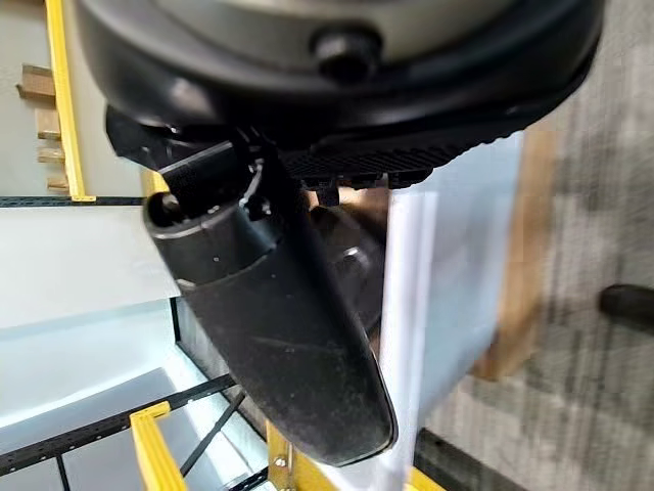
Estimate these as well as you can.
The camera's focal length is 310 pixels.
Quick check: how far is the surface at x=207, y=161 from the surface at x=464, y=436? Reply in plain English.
Taking depth into account, the surface at x=207, y=161 and the surface at x=464, y=436 are 91.8 centimeters apart.
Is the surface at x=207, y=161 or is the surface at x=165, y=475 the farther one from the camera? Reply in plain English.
Out of the surface at x=207, y=161 and the surface at x=165, y=475, the one further from the camera is the surface at x=165, y=475.
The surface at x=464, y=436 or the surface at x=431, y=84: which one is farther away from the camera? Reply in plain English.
Comparing the surface at x=464, y=436 with the surface at x=431, y=84, the object at greater depth is the surface at x=464, y=436.
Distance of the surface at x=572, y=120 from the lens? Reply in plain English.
In this image, the depth of the surface at x=572, y=120 is roughly 54.2 centimeters.
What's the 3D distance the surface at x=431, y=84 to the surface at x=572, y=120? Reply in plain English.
Going straight from the surface at x=431, y=84 to the surface at x=572, y=120 covers 67.8 centimeters.
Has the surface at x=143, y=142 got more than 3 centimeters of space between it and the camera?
Yes
